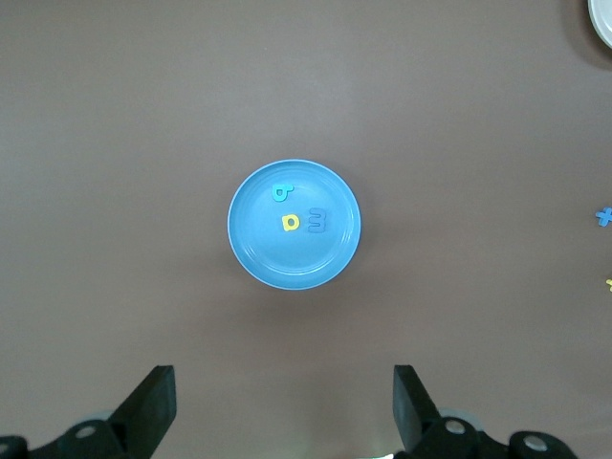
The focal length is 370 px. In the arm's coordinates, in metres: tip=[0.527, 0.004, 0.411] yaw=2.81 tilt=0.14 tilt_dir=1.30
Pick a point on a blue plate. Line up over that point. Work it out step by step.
Blue plate: at (294, 220)
Where the gripper would land: (299, 214)
Error right in the picture: about -0.009 m
Error up in the picture: about -0.008 m
Picture right, in the arm's axes = (cos(yaw), sin(yaw)) = (cos(2.81), sin(2.81)) = (-0.946, 0.326)
Picture up, in the arm's axes = (-sin(yaw), cos(yaw)) = (-0.326, -0.946)
Move = error right * picture right + error up * picture up = -0.009 * (-0.946, 0.326) + (-0.008) * (-0.326, -0.946) = (0.011, 0.005) m
Goal = tip + move = (0.527, 0.004) + (0.011, 0.005) = (0.538, 0.009) m
Distance to move = sqrt(0.011^2 + 0.005^2) = 0.012 m
Lined up already (within 0.02 m)? 0.012 < 0.02, so yes
